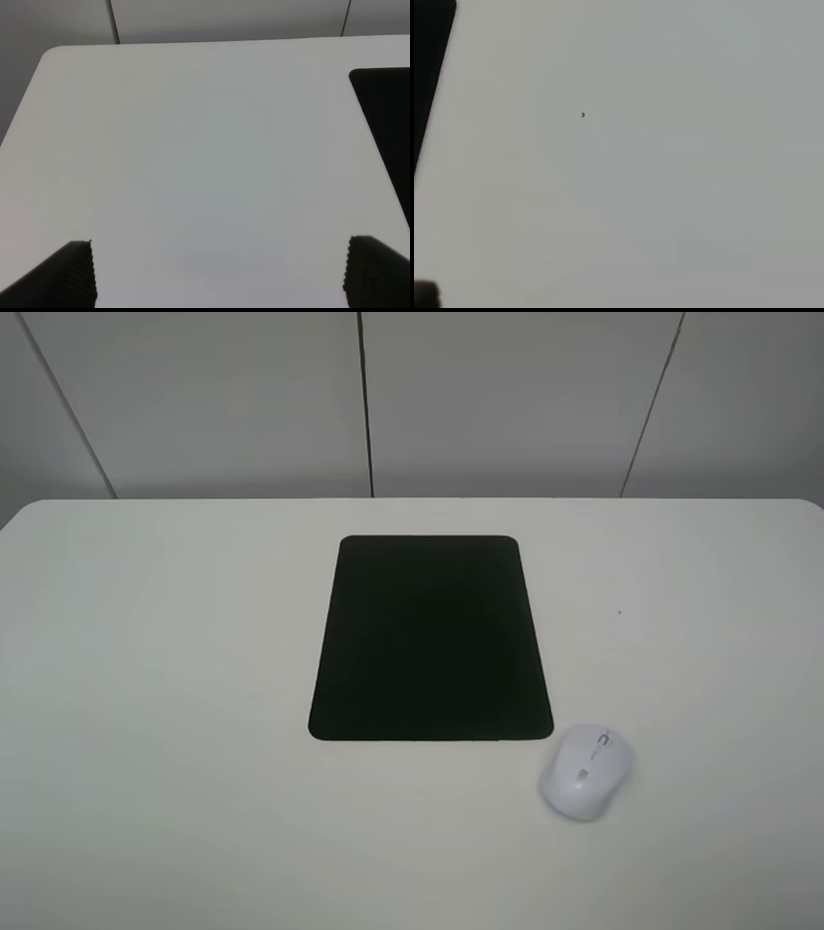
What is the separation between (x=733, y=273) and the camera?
0.328 metres

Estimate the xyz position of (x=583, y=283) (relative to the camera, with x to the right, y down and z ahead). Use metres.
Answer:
(-0.018, 0.068, 0.334)

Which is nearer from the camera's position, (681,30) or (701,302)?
(701,302)

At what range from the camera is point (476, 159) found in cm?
38.9

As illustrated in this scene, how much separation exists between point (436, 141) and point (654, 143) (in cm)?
13.9

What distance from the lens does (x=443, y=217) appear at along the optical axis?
1.204 ft

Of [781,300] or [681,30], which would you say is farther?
[681,30]

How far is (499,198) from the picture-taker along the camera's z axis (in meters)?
0.371

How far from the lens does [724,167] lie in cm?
36.6

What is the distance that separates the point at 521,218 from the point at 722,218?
11.5 centimetres

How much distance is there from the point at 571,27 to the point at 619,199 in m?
0.157

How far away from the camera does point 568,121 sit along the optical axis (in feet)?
1.309

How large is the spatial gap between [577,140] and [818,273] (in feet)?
0.542

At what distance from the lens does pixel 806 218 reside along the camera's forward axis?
1.118ft

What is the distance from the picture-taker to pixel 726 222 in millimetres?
345

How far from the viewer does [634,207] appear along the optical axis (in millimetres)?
357

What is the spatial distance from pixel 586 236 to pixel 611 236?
0.54 inches

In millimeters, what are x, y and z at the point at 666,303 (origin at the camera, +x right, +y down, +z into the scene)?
(25, 77, 323)

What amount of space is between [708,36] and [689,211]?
14.8 centimetres

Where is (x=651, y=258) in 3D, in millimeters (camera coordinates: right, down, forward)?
(18, 57, 338)
